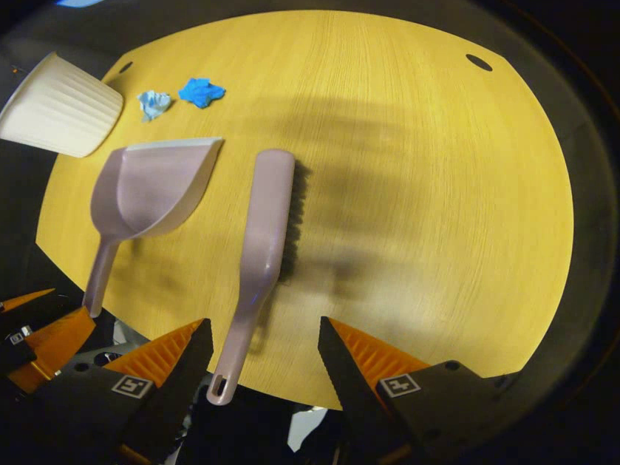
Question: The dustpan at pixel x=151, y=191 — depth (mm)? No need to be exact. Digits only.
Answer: 274

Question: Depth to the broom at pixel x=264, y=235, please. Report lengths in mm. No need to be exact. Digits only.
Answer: 195

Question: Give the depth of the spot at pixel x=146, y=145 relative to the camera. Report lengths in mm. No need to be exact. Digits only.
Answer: 278

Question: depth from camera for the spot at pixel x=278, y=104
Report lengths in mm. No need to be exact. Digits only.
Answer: 263

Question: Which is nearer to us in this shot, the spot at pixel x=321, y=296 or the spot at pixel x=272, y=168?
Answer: spot at pixel x=272, y=168

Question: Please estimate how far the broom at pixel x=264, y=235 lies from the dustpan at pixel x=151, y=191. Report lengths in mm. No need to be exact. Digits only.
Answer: 211

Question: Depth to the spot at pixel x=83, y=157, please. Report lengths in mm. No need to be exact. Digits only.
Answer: 316

